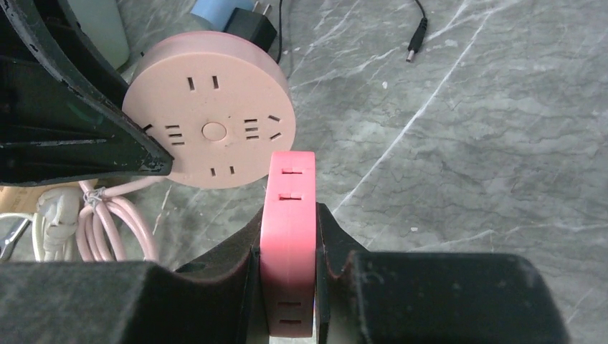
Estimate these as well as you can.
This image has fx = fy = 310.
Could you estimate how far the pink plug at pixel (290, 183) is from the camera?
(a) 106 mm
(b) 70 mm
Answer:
(a)
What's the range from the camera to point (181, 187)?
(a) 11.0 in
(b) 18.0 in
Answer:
(a)
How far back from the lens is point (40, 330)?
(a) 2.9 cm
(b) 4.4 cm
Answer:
(a)
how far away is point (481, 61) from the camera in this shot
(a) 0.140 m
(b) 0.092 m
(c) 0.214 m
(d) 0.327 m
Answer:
(c)
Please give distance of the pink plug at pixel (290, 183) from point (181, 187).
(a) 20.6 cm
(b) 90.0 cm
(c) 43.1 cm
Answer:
(a)
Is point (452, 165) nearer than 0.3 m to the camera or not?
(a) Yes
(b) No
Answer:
(a)
